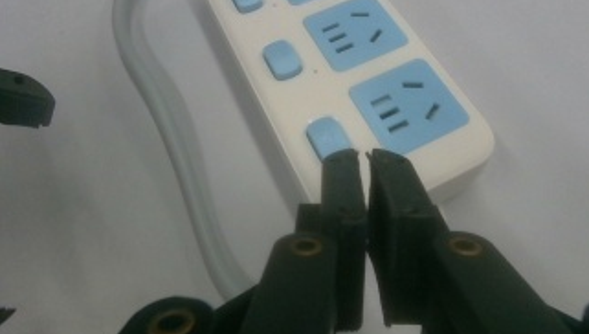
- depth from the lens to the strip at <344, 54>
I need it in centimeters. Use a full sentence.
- In this image, the depth of the strip at <344, 54> is roughly 15.9 cm.
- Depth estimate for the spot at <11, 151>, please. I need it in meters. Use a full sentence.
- Relative to the camera, the spot at <11, 151> sits at a depth of 0.194 m.
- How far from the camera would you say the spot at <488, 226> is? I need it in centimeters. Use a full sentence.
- Looking through the camera, the spot at <488, 226> is about 15.3 cm away.
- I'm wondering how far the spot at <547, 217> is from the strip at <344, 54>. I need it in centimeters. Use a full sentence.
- The strip at <344, 54> and the spot at <547, 217> are 10.5 cm apart.
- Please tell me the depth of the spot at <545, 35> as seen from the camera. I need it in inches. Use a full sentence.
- The distance from the camera to the spot at <545, 35> is 7.4 in.
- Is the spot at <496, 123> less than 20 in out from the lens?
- yep
